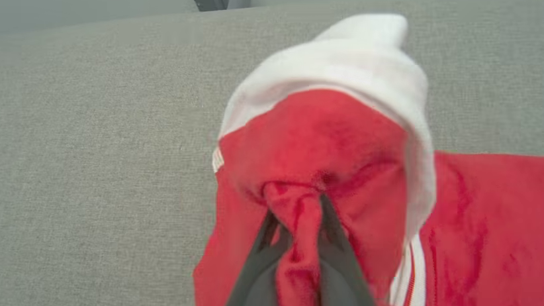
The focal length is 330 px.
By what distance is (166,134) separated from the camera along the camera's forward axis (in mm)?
281

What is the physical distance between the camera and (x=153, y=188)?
260 mm

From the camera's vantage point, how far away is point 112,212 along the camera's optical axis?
25.8 centimetres

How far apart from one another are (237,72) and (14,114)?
236 mm

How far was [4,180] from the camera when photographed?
0.305 metres

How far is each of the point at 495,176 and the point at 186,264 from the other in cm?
21.9

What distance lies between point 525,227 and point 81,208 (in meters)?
0.321

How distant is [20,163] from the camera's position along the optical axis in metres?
0.309

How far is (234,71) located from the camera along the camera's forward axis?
0.297m

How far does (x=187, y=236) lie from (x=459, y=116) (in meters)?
0.227

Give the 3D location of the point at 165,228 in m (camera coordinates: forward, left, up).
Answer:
(0.245, 0.080, -0.057)

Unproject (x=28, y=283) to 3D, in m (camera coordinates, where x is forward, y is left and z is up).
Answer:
(0.251, 0.190, -0.102)

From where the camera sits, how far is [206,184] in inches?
10.01

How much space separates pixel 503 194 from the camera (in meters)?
0.196

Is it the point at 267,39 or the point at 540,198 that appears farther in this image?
the point at 267,39

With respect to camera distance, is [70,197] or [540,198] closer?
[540,198]

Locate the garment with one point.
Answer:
(354, 63)
